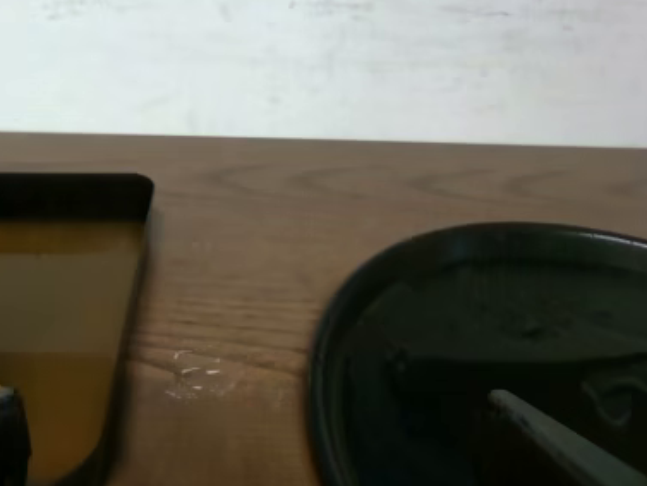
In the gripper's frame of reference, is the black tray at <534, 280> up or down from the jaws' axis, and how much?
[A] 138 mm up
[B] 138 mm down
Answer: B
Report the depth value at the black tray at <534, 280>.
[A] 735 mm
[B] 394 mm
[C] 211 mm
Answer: B
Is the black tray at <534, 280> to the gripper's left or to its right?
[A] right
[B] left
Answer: A
